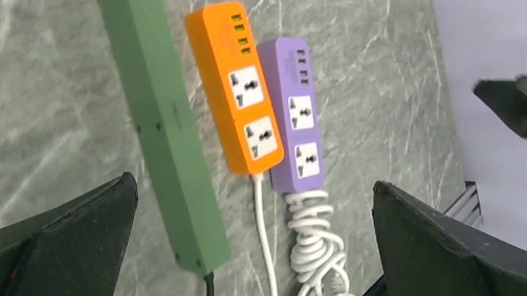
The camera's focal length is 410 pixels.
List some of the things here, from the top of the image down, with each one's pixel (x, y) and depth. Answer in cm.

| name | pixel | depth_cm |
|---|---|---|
| orange power strip | [221, 39] | 36.2 |
| purple power strip | [285, 61] | 41.4 |

